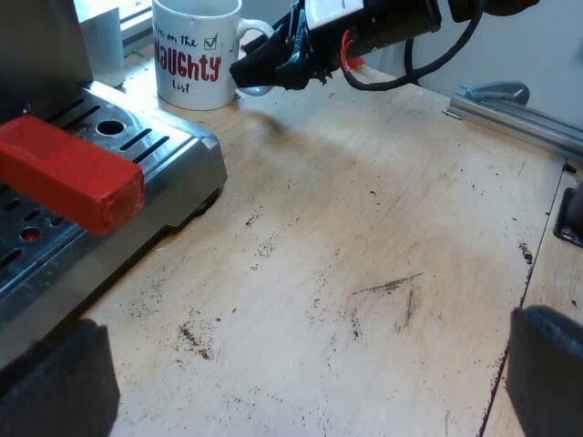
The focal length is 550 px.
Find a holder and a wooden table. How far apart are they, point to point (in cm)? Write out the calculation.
Holder: pixel (73, 177), depth: about 16.7 cm
Wooden table: pixel (364, 237), depth: about 45.0 cm
Gap across the image: about 12.3 cm
Depth gap = 45.0 - 16.7 = 28.3 cm
Straight-line distance = sqrt(gap across the image^2 + depth gap^2) = sqrt(12.3^2 + 28.3^2) = 30.9 cm
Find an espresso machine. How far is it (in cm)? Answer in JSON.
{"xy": [155, 159], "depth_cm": 38.6}
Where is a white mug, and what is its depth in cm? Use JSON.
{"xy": [194, 55], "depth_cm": 50.2}
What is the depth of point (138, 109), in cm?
43.4
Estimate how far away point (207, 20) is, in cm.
48.2
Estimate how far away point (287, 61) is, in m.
0.467
